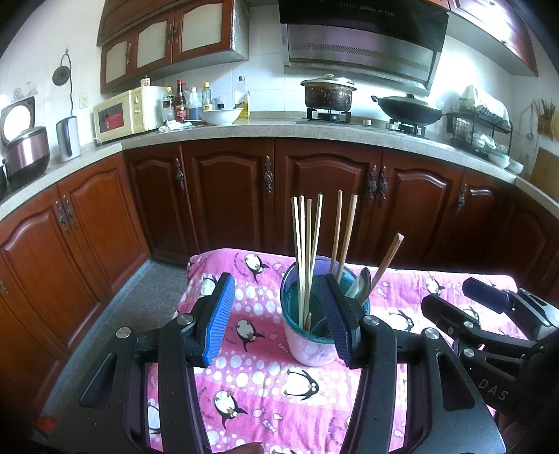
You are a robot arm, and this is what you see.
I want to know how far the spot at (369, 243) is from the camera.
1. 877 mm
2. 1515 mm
1
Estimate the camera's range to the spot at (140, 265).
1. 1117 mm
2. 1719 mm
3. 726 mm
1
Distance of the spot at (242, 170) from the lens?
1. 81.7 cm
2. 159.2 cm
1
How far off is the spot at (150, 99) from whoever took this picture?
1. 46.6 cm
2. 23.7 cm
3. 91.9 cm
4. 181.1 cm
3
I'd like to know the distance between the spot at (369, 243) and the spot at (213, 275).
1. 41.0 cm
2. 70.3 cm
2
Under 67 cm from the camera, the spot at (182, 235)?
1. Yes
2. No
2
